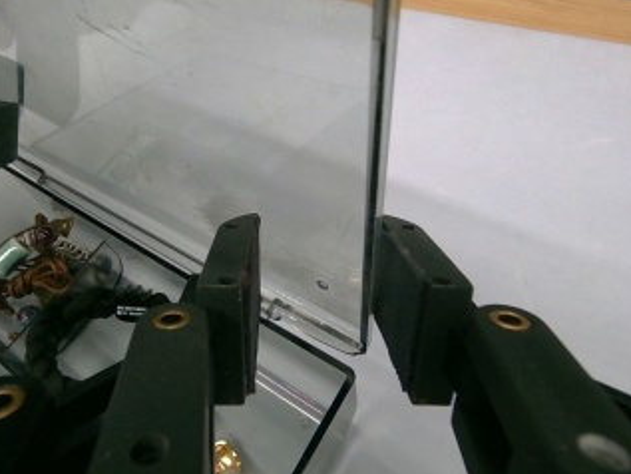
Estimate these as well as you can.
Which is further off, point (484, 64) or point (510, 226)? Return JSON.
=> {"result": "point (484, 64)"}
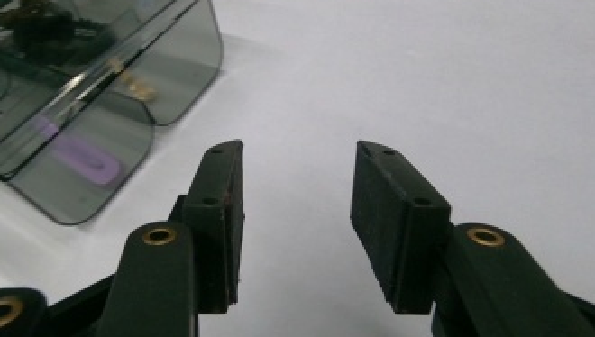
Which is further off, point (73, 127) or point (154, 92)? Return JSON.
=> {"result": "point (154, 92)"}
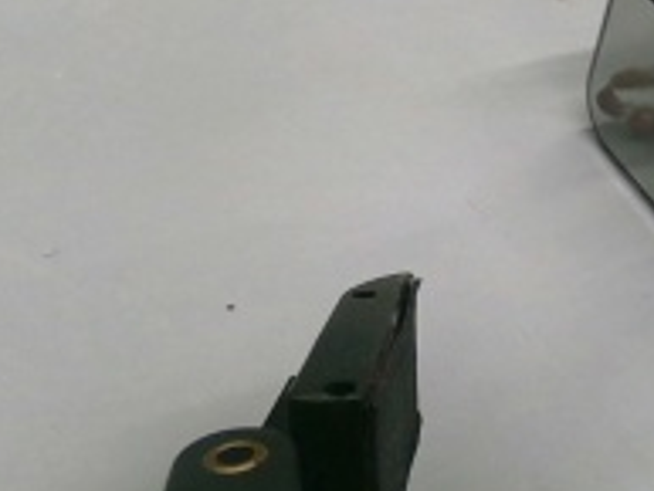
Which is further off, point (235, 174) or point (293, 367)? Return JSON.
=> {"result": "point (235, 174)"}
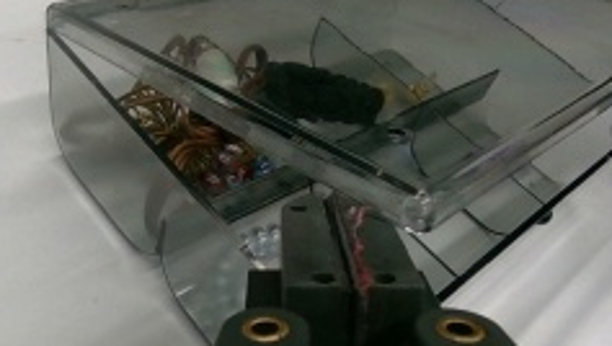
Which is further off, point (391, 324) or point (254, 169)? Return JSON.
=> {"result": "point (254, 169)"}
